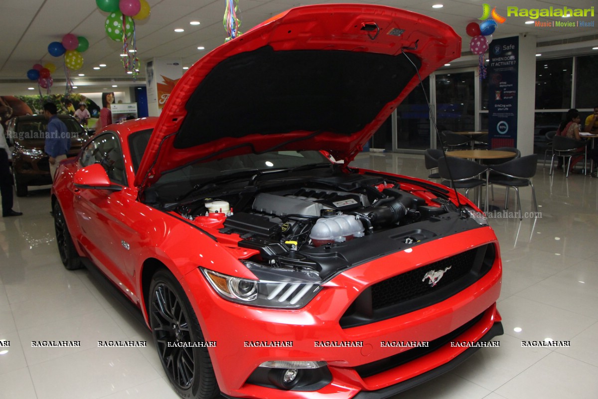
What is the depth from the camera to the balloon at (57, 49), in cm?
880.5
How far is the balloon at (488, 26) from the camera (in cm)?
765.2
